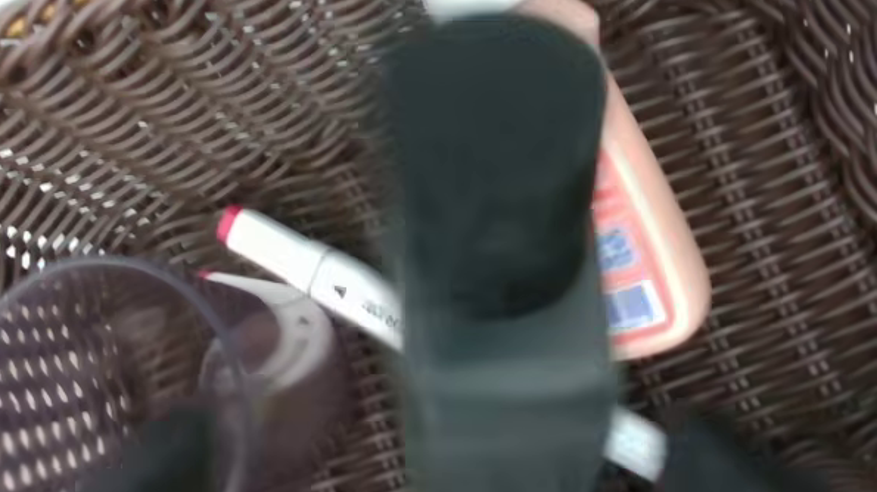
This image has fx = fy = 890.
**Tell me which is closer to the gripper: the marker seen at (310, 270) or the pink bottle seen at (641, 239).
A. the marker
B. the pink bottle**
B

